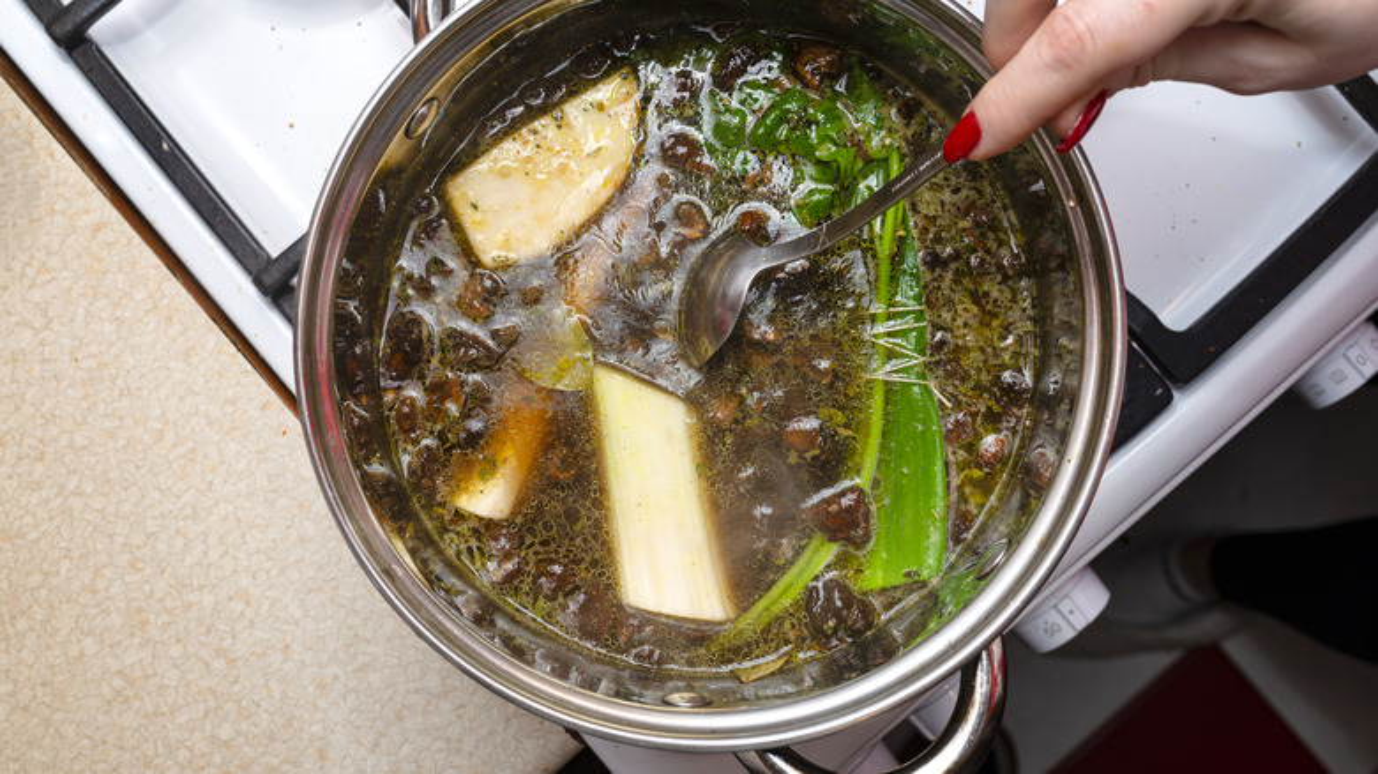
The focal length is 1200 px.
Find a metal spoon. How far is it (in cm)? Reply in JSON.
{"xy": [749, 258], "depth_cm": 39.9}
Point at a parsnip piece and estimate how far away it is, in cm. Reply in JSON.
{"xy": [658, 500], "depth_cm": 40.7}
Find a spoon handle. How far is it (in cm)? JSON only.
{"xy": [859, 211], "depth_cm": 37.8}
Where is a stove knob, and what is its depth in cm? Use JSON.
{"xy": [1064, 612], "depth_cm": 44.1}
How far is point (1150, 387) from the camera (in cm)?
40.2
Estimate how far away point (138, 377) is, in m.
0.435
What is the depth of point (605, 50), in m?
0.411
